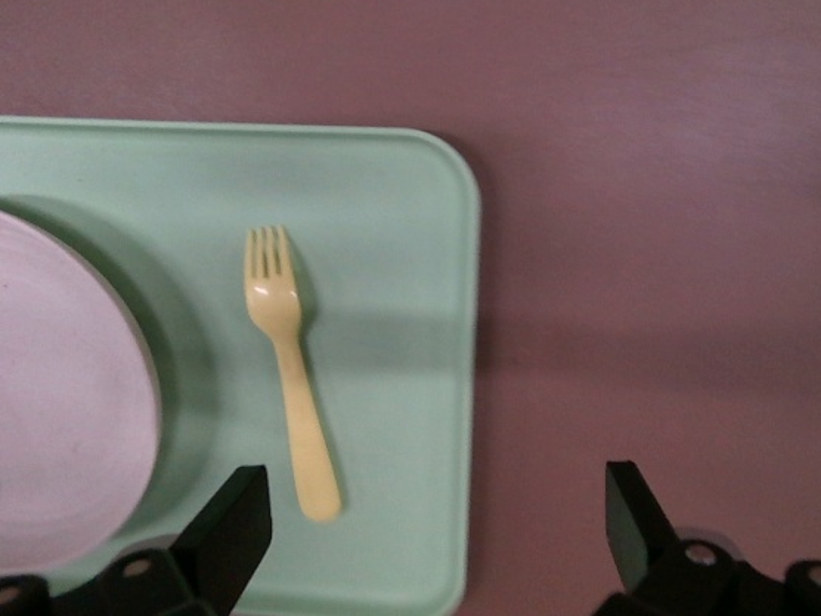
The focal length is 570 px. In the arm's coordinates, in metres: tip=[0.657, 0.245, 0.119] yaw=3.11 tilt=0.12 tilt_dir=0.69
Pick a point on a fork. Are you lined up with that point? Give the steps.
Fork: at (273, 306)
Where the gripper would land: (473, 340)
Gap right in the picture: about -0.097 m
Gap up in the picture: about 0.016 m
Picture right, in the arm's axes = (cos(yaw), sin(yaw)) = (cos(3.11), sin(3.11)) = (-1.000, 0.032)
Picture up, in the arm's axes = (-sin(yaw), cos(yaw)) = (-0.032, -1.000)
Move = gap right * picture right + gap up * picture up = -0.097 * (-1.000, 0.032) + 0.016 * (-0.032, -1.000) = (0.096, -0.019) m
Goal = tip + move = (0.657, 0.245) + (0.096, -0.019) = (0.753, 0.226) m
Length of the move = sqrt(0.096^2 + (-0.019)^2) = 0.098 m
Lined up (within 0.02 m)? 0.098 >= 0.02, so no
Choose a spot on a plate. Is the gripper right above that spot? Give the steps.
Plate: at (80, 424)
Where the gripper would land: (473, 340)
Gap right in the picture: about -0.210 m
Gap up in the picture: about -0.052 m
Picture right, in the arm's axes = (cos(yaw), sin(yaw)) = (cos(3.11), sin(3.11)) = (-1.000, 0.032)
Picture up, in the arm's axes = (-sin(yaw), cos(yaw)) = (-0.032, -1.000)
Move = gap right * picture right + gap up * picture up = -0.210 * (-1.000, 0.032) + (-0.052) * (-0.032, -1.000) = (0.212, 0.045) m
Goal = tip + move = (0.657, 0.245) + (0.212, 0.045) = (0.869, 0.290) m
Length of the move = sqrt(0.212^2 + 0.045^2) = 0.217 m
Lined up (within 0.02 m)? 0.217 >= 0.02, so no
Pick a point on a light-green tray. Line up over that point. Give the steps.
Light-green tray: at (155, 201)
Where the gripper would land: (473, 340)
Gap right in the picture: about -0.154 m
Gap up in the picture: about 0.067 m
Picture right, in the arm's axes = (cos(yaw), sin(yaw)) = (cos(3.11), sin(3.11)) = (-1.000, 0.032)
Picture up, in the arm's axes = (-sin(yaw), cos(yaw)) = (-0.032, -1.000)
Move = gap right * picture right + gap up * picture up = -0.154 * (-1.000, 0.032) + 0.067 * (-0.032, -1.000) = (0.152, -0.072) m
Goal = tip + move = (0.657, 0.245) + (0.152, -0.072) = (0.809, 0.173) m
Length of the move = sqrt(0.152^2 + (-0.072)^2) = 0.168 m
Lined up to begin with (within 0.02 m)? 0.168 >= 0.02, so no
